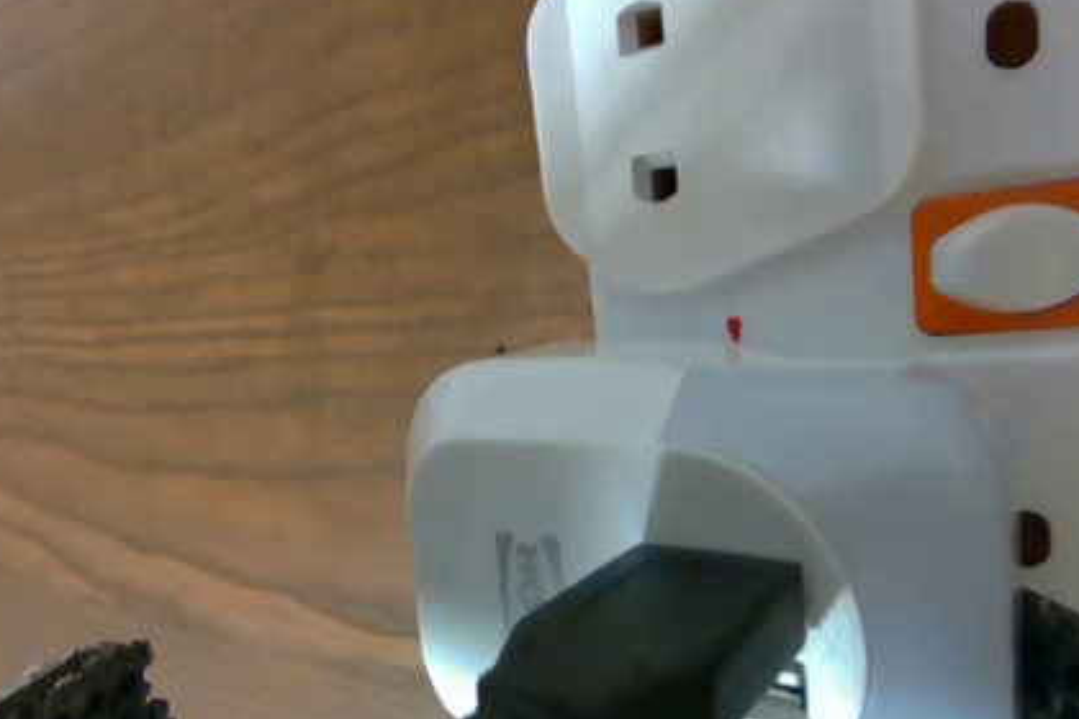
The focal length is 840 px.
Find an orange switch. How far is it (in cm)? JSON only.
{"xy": [1026, 255], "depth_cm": 8.8}
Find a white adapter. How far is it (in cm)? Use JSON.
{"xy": [928, 555], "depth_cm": 7.0}
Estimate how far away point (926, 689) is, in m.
0.071
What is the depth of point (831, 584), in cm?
7.0
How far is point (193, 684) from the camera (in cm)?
24.5
